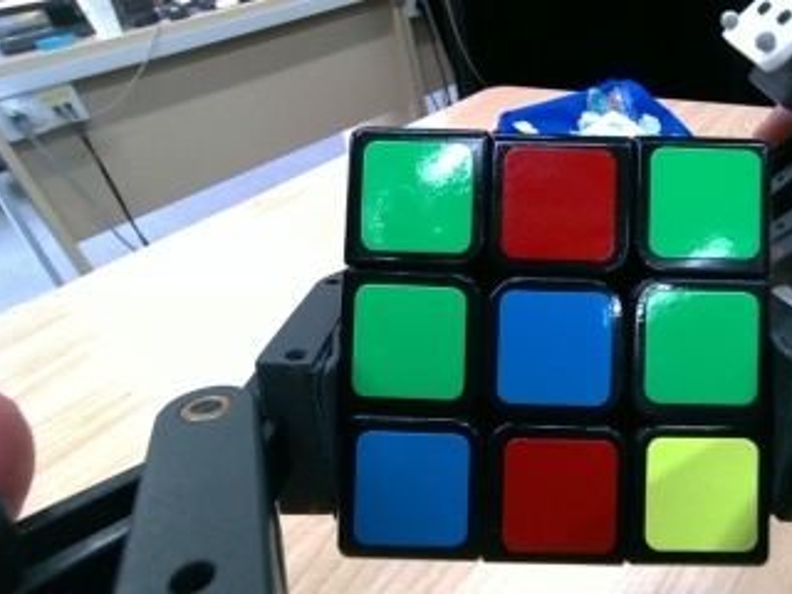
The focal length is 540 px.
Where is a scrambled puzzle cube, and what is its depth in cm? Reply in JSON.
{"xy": [555, 431], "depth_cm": 7.1}
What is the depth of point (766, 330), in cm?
7.2
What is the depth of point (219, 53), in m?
1.42
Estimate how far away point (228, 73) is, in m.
1.45
